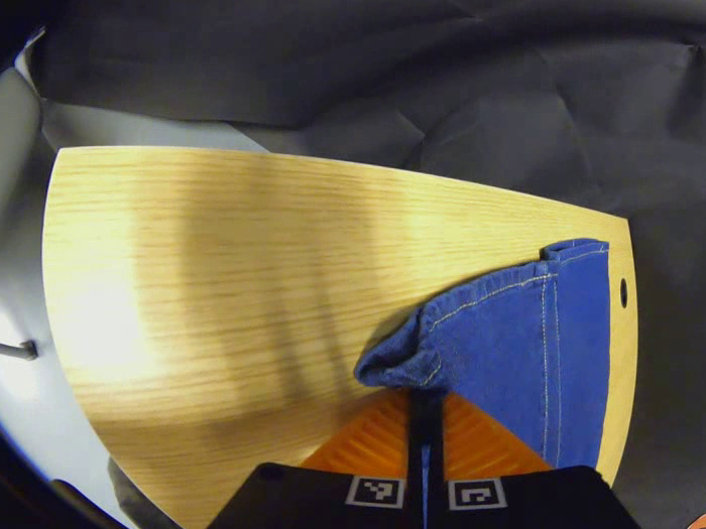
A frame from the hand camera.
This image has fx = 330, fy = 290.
1. Is the cuffs @ (399,360) in excess of 9cm from the lens?
yes
2. Less than 30cm between the lens and the spot at (299,50)?
no
3. Checking: how far is the jeans @ (522,346) from my camera right now (centimeters)?
20cm
4. Give me the direct distance from the cuffs @ (399,360) to the jeans @ (522,346). Report lengths in centimeters.
11cm
